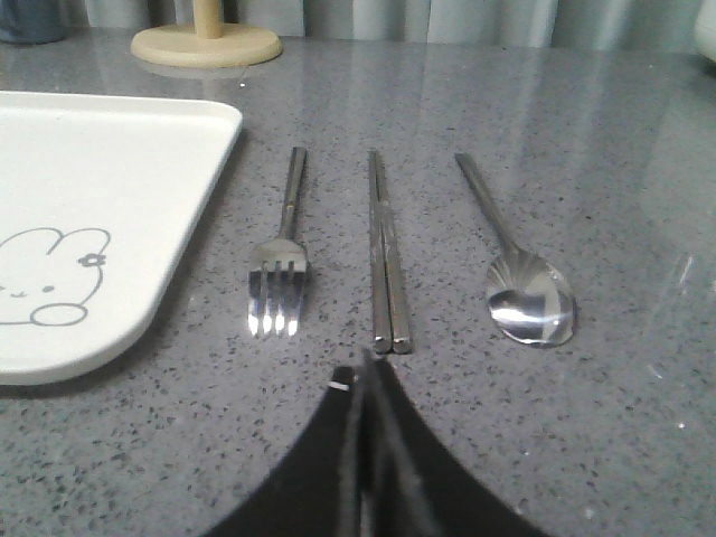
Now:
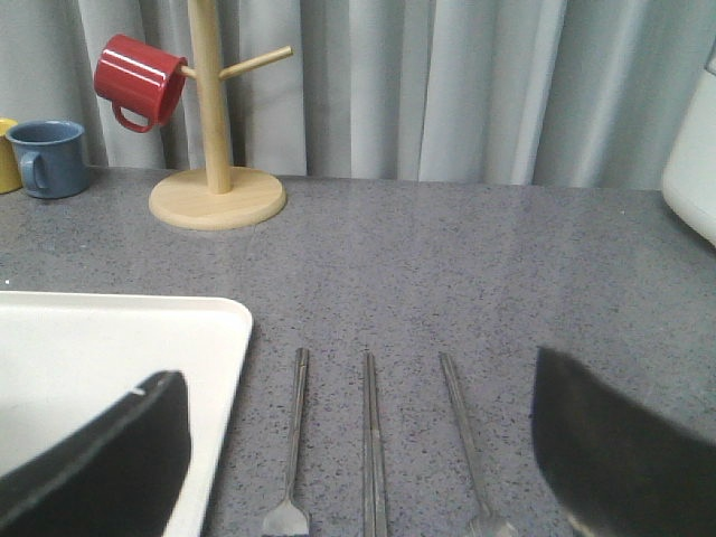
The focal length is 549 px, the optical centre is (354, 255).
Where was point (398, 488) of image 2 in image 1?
[411, 246]
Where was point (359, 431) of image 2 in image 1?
[365, 206]
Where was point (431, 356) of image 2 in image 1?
[445, 156]
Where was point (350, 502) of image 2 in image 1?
[356, 255]
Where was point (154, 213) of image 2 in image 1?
[137, 53]
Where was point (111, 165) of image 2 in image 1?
[92, 24]
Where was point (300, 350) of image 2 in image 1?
[297, 148]
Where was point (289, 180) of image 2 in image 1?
[285, 38]
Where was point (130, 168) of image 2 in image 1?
[112, 27]
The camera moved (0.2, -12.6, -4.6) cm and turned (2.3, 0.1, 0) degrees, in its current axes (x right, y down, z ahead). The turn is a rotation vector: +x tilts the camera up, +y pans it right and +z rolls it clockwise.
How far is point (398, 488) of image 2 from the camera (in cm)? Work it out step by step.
Same point in image 1: (411, 246)
Lens distortion: small
Without the rotation = (411, 246) rotated by (-2.3, -0.1, 0) degrees = (410, 268)
Parallax in y = 268 - 488 = -220 px
Pixels from centre = 268 - 255 = 13 px
Depth = (focal length * move down - pixels from centre * move ahead) / parallax = (549 * (-12.6) - 13 * (-4.6)) / (-220) = (-6917.4 - (-59.8)) / (-220) = -6857.6 / (-220) = 31.2 cm
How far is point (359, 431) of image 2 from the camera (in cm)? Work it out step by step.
Same point in image 1: (365, 206)
Lens distortion: small
Without the rotation = (365, 206) rotated by (-2.3, -0.1, 0) degrees = (364, 228)
Parallax in y = 228 - 431 = -203 px
Pixels from centre = 228 - 255 = -27 px
Depth = (focal length * move down - pixels from centre * move ahead) / parallax = (549 * (-12.6) - (-27) * (-4.6)) / (-203) = (-6917.4 - 124.2) / (-203) = -7041.6 / (-203) = 34.7 cm
